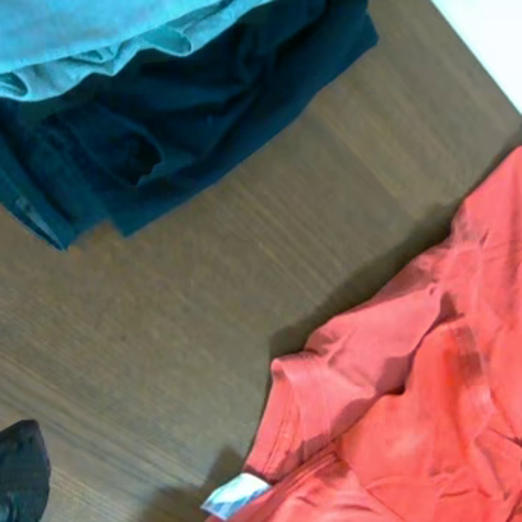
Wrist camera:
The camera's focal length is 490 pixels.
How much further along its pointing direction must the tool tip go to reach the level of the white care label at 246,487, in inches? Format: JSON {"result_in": 6.1}
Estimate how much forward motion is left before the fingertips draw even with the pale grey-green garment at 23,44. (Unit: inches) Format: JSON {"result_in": 6.6}
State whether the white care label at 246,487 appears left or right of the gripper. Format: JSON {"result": "left"}
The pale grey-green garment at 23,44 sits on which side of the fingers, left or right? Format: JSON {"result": "left"}
